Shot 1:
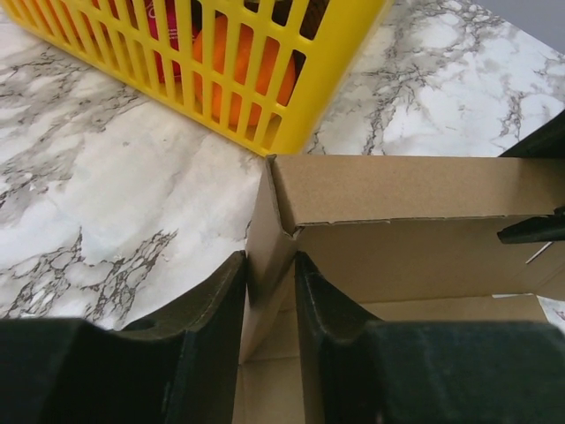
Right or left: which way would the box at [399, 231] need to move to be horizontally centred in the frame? Left.
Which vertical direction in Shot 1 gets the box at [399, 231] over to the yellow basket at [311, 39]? Up.
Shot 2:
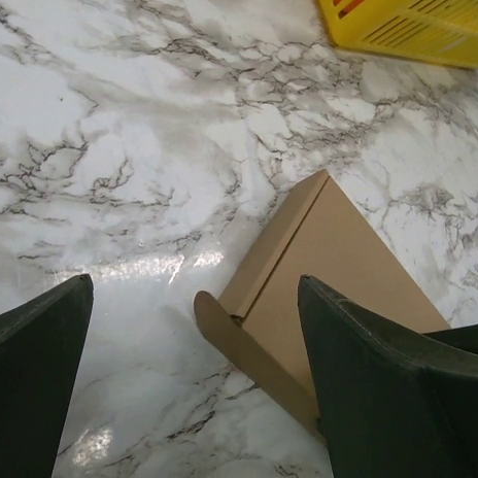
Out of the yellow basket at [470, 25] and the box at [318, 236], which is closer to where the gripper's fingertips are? The box.
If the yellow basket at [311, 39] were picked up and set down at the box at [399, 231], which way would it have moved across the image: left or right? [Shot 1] Right.
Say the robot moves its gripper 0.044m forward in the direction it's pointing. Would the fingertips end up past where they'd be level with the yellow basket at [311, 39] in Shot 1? No.
